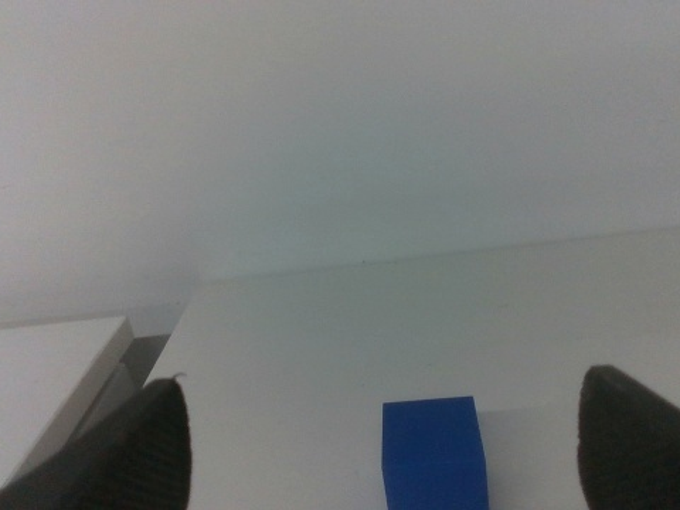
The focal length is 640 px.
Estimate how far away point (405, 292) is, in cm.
58.1
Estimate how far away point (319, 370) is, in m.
0.485
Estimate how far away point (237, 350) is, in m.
0.529
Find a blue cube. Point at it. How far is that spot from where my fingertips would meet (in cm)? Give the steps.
Where the fingertips would meet: at (389, 412), depth ~ 11.9 cm
Blue cube: at (432, 452), depth ~ 31.7 cm
Ahead = object depth - fingertip depth = 31.7 - 11.9 = 19.8 cm
Right of the fingertips ~ 2.7 cm
Down from the fingertips ~ 6.8 cm
Distance = sqrt(ahead**2 + right**2 + down**2) = sqrt(19.8**2 + 2.7**2 + 6.8**2) = 21.1 cm
